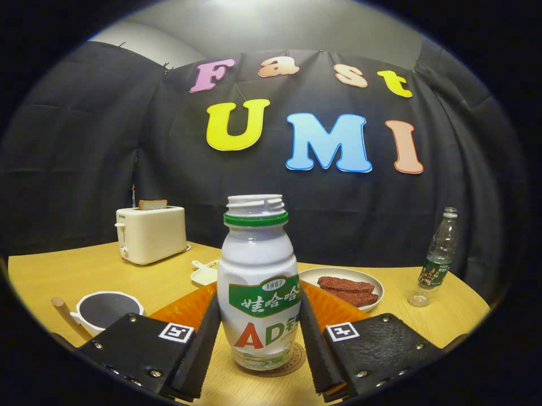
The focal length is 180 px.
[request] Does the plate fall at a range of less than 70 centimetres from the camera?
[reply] yes
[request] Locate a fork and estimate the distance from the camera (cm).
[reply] not in view
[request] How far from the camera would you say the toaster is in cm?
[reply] approximately 38.3 centimetres
